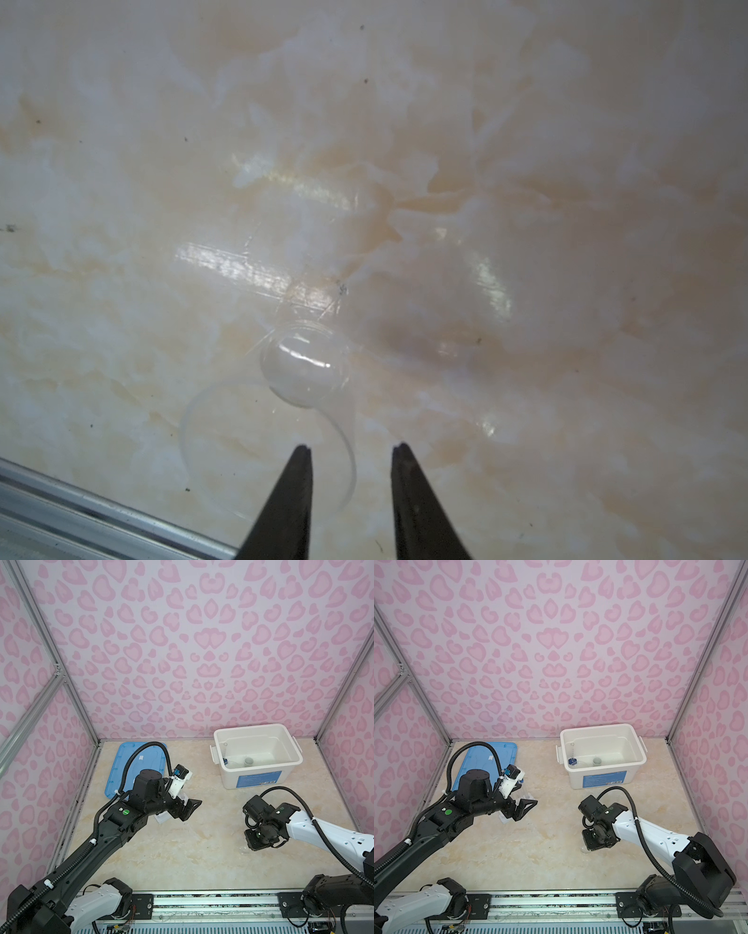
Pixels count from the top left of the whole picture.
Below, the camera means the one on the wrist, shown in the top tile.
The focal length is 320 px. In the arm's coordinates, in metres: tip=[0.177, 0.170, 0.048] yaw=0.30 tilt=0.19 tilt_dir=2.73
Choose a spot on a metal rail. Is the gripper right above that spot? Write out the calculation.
Metal rail: at (22, 488)
Where the gripper would land: (359, 376)
Offset right in the picture ≈ -0.205 m
Offset up in the picture ≈ -0.095 m
Picture right, in the arm's axes = (cos(yaw), sin(yaw)) = (cos(0.30), sin(0.30)) = (0.955, 0.296)
Picture up, in the arm's axes = (-sin(yaw), cos(yaw)) = (-0.296, 0.955)
Move = offset right × picture right + offset up × picture up = -0.205 × (0.955, 0.296) + (-0.095) × (-0.296, 0.955) = (-0.168, -0.151) m
Target = tip + move = (0.177, 0.170) + (-0.168, -0.151) = (0.009, 0.019) m
Distance to move = √((-0.168)² + (-0.151)²) = 0.226 m
Lined up (within 0.02 m)? 0.226 ≥ 0.02, so no
